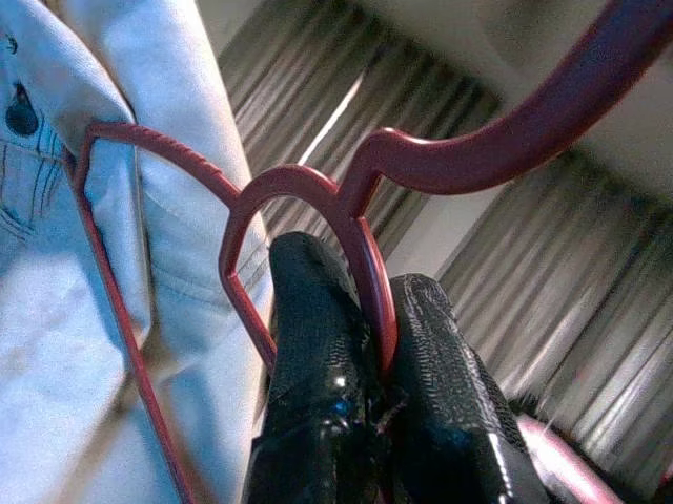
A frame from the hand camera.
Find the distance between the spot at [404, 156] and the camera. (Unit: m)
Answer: 0.062 m
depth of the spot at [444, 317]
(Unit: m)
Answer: 0.071 m
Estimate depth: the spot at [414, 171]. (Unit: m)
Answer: 0.061 m
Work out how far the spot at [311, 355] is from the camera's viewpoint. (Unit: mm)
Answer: 61 mm
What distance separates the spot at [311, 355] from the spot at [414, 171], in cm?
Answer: 3.0 cm
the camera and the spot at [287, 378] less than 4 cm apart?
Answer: No
